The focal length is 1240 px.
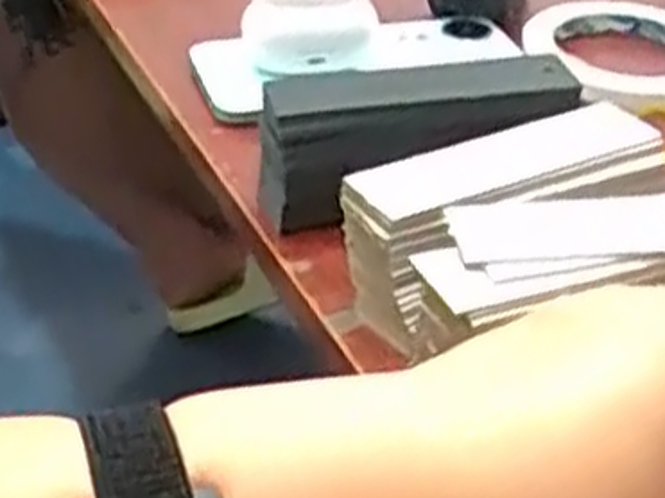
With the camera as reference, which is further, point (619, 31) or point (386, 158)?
point (619, 31)

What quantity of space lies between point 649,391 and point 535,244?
0.098 m

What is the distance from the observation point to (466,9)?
65.3cm

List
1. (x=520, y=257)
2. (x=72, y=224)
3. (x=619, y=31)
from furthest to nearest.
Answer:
1. (x=72, y=224)
2. (x=619, y=31)
3. (x=520, y=257)

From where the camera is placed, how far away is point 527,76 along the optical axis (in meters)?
0.503

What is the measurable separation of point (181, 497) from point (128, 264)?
1.611 m

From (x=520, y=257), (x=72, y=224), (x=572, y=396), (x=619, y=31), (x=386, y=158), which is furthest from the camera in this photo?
(x=72, y=224)

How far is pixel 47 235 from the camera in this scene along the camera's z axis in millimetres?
1838

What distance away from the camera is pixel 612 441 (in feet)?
1.034

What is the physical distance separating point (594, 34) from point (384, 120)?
0.234 metres

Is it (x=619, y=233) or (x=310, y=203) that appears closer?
(x=619, y=233)

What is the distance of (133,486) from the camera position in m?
0.279

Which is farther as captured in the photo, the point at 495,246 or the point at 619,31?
the point at 619,31

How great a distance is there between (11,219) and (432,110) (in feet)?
4.725

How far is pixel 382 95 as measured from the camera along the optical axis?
479mm

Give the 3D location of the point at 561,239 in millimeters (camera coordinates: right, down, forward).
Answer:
(76, -3, 410)

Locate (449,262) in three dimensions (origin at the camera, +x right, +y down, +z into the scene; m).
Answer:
(0.038, 0.004, 0.401)

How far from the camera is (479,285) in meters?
0.392

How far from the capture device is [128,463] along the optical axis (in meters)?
0.282

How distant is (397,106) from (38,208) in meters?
1.413

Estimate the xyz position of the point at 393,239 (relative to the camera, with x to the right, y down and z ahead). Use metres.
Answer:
(0.021, -0.003, 0.422)

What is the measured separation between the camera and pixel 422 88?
1.598 feet

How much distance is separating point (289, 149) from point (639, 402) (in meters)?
0.202
